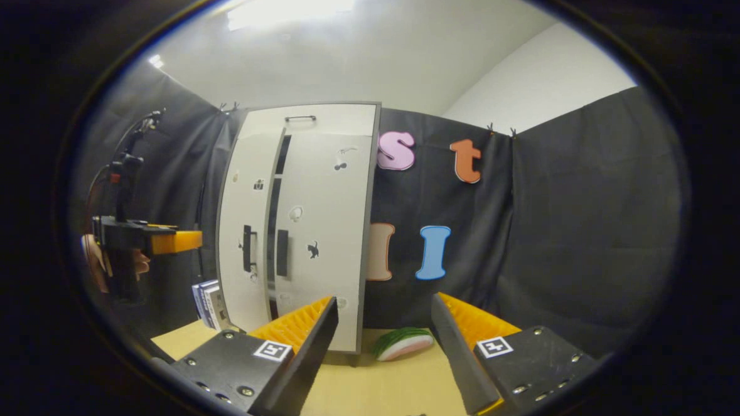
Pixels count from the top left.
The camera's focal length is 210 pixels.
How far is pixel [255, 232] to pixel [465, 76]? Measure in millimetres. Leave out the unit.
2562
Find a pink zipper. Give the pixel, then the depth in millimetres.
Not in this picture
